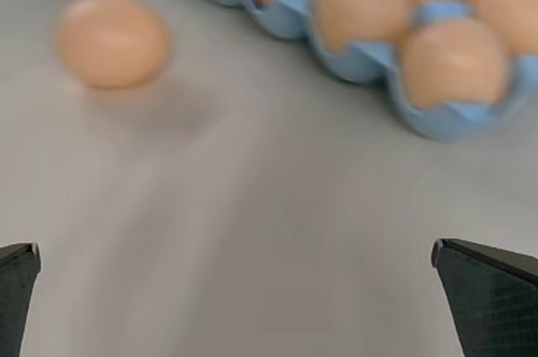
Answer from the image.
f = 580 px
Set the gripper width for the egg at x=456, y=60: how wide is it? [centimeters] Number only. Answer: 4.1
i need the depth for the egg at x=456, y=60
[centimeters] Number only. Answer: 21.2
